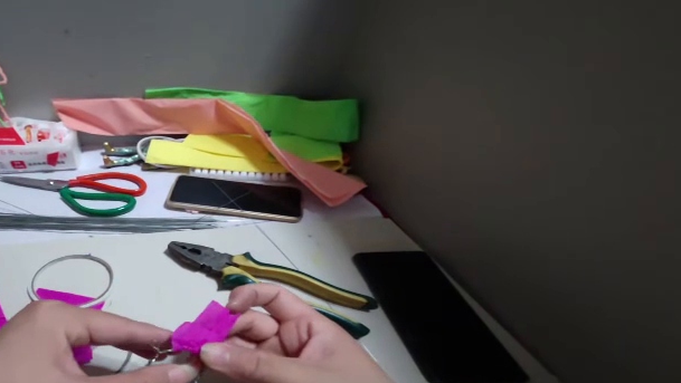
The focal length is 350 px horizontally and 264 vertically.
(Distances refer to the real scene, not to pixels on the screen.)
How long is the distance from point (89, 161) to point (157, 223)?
0.716 ft

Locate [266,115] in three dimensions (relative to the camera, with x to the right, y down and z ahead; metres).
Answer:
(-0.106, -0.161, 0.597)

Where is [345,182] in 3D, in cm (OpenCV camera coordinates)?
(0.6, -1.5, 50.1)

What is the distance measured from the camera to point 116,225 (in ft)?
1.172

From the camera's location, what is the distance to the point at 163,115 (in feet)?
1.673

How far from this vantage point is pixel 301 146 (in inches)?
22.28

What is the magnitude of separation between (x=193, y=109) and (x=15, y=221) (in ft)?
1.082

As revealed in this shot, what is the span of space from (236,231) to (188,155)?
0.637ft

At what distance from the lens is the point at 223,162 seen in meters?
0.517

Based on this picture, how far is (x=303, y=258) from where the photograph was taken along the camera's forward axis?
39.1cm

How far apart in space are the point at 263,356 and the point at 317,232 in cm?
28.2

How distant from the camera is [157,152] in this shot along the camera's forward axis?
1.590 feet

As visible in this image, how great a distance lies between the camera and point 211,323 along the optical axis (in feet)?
0.564

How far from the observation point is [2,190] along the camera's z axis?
34.6 cm

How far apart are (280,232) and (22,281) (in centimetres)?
29.3

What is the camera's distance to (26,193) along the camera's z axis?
355 millimetres

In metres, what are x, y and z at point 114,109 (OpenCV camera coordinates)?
(-0.302, -0.175, 0.467)

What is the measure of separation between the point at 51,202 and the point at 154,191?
14.0 centimetres
